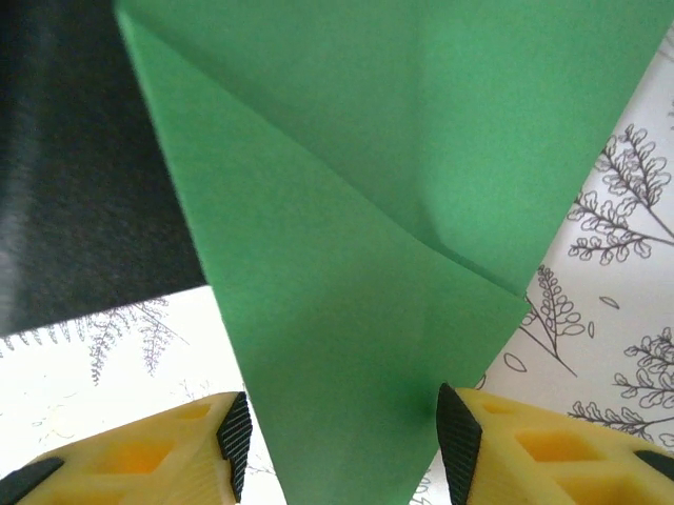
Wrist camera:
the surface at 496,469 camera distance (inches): 2.5
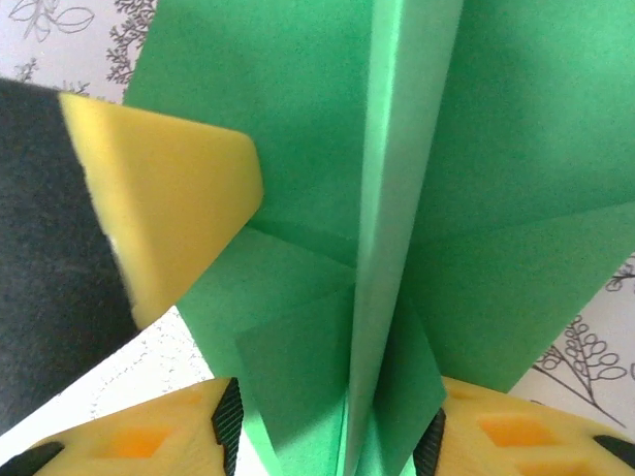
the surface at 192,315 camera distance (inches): 3.8
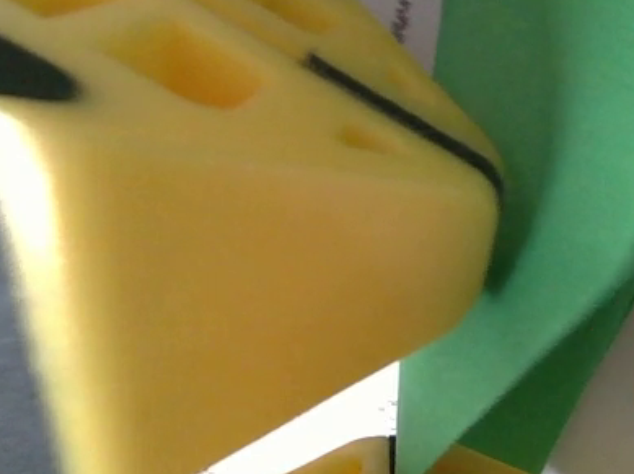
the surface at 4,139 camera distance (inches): 1.4
